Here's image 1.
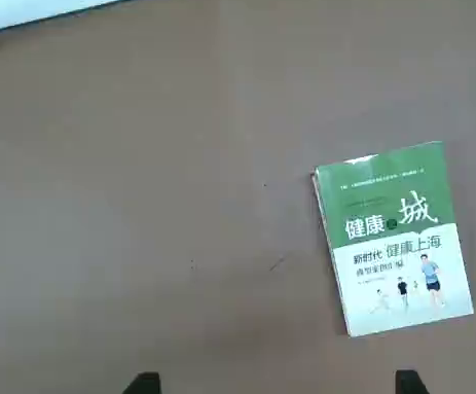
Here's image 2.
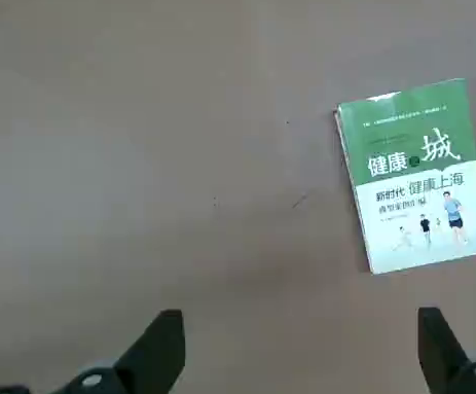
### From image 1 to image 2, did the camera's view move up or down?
down

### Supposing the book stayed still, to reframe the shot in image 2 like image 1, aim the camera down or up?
up

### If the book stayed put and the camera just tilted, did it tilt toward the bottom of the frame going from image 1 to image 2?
yes

